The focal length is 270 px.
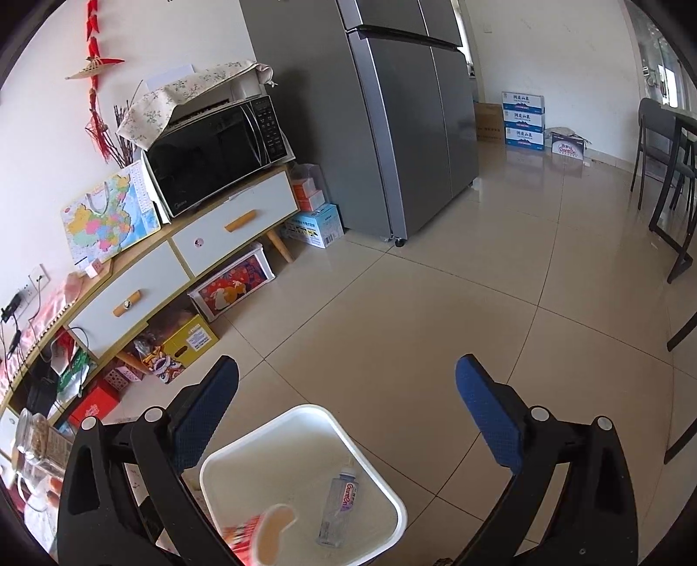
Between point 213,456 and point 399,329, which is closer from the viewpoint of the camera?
point 213,456

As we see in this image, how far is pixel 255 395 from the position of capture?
665mm

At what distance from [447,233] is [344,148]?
0.531m

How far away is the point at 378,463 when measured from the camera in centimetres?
47.6

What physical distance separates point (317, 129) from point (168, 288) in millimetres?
793

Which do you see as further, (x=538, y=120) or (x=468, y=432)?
(x=538, y=120)

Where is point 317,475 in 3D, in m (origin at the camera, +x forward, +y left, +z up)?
(0.418, 0.060, -0.368)

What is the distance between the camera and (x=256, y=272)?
1.021 meters

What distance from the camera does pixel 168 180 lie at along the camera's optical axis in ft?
1.997

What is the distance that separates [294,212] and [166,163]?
1.782 feet

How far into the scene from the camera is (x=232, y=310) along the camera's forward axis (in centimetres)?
97.3

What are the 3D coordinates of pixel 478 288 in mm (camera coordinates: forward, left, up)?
(781, -410, -15)

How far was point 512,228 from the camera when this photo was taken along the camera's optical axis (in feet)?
3.195

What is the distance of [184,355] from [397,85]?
1.144 meters

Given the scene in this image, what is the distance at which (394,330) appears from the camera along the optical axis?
2.441 ft

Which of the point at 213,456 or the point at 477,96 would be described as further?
the point at 477,96

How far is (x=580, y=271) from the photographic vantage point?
0.701 meters
